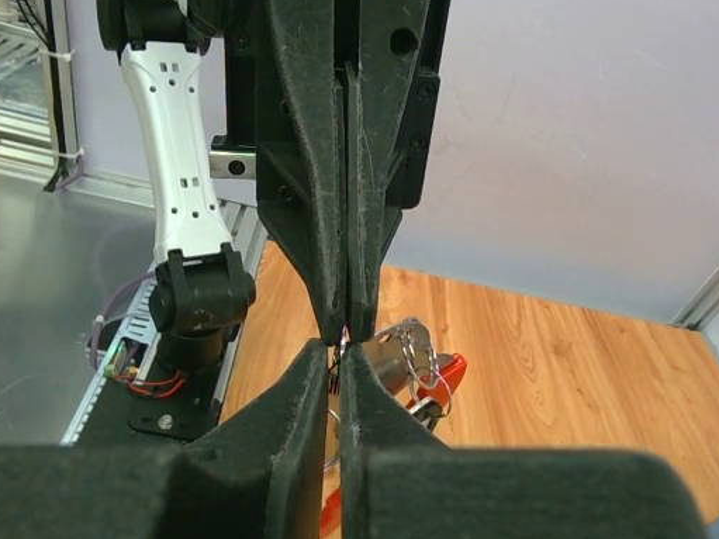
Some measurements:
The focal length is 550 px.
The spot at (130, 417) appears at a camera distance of 51 centimetres.
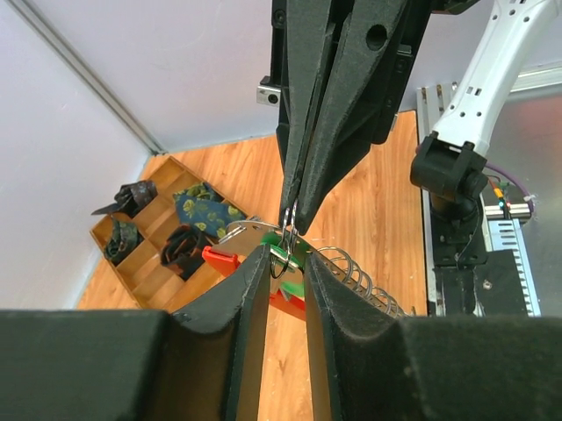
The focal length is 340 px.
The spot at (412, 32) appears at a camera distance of 16 centimetres.
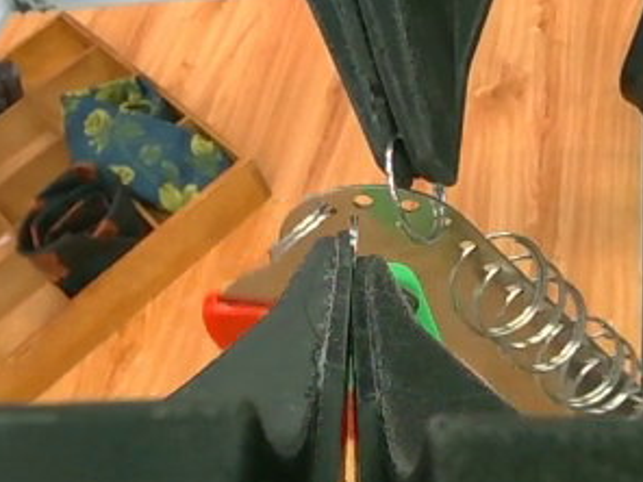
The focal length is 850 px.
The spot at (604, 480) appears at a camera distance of 3 centimetres.
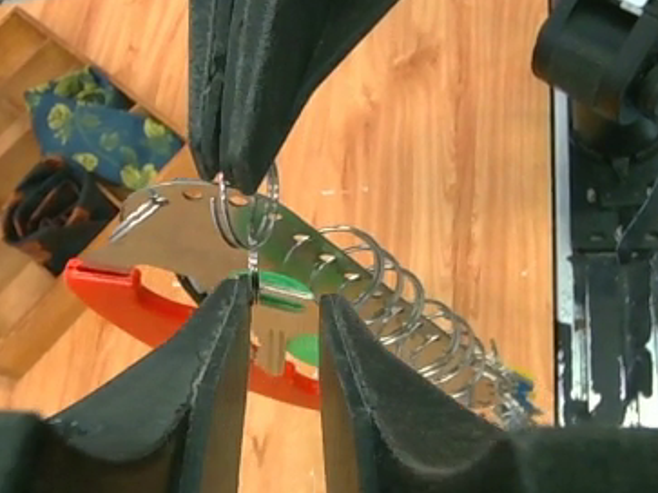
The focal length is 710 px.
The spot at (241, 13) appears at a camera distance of 12 centimetres.
